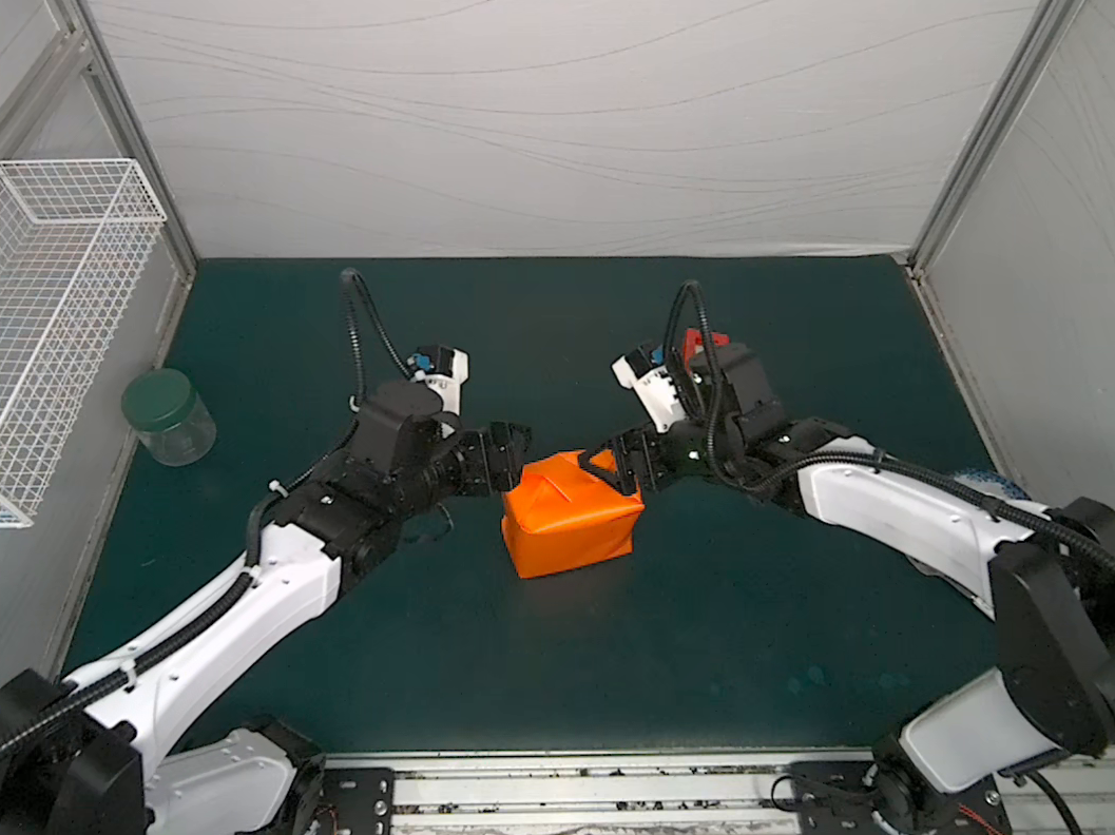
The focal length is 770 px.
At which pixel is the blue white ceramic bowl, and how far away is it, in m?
(985, 481), 0.939 m
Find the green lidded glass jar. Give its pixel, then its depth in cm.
(177, 426), 94.0 cm
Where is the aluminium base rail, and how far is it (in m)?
(640, 808), 0.765 m
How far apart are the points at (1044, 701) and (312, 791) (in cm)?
57.1
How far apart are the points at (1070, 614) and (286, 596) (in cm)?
48.9
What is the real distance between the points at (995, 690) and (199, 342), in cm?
106.4
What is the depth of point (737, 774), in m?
0.786
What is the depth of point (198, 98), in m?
1.039
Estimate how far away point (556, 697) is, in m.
0.847
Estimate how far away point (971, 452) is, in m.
1.048
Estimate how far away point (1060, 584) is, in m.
0.456
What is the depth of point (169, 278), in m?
1.239
